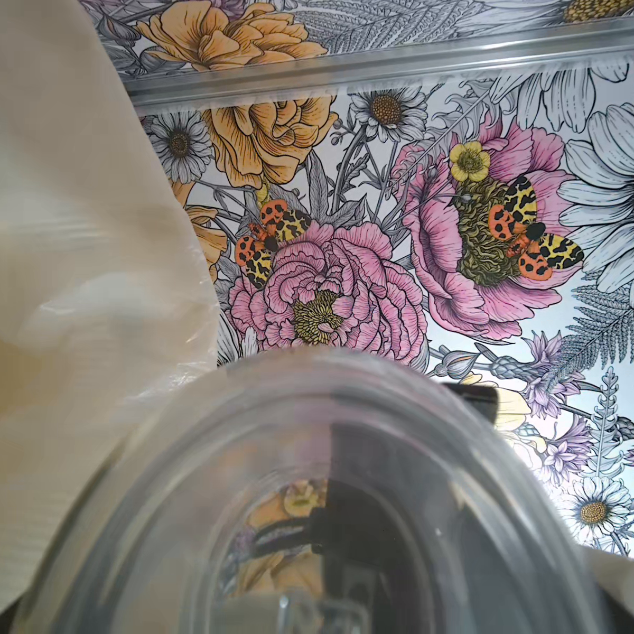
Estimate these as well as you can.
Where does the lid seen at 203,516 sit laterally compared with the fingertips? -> 2.8 cm to the left
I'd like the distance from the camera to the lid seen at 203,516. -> roughly 8.5 cm
